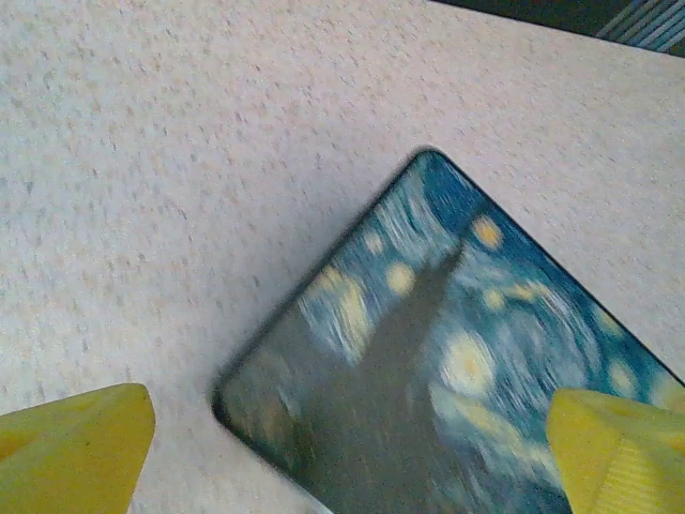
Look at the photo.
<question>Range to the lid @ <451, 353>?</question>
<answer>Close to 7.8 in.</answer>
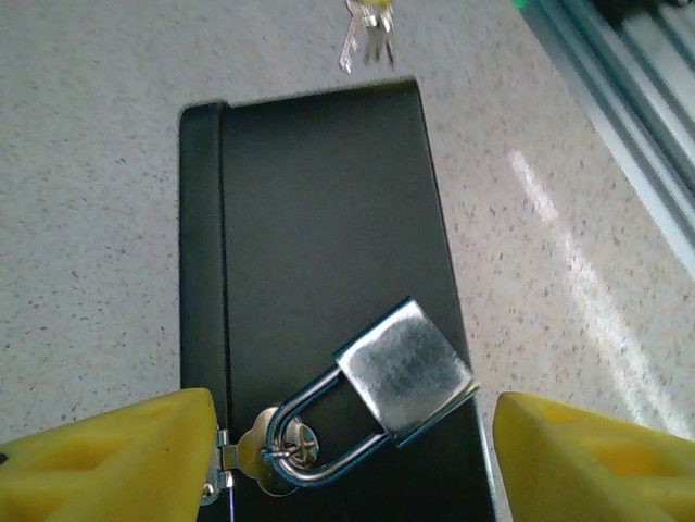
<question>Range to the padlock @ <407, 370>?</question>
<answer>Close to 4.2 in.</answer>
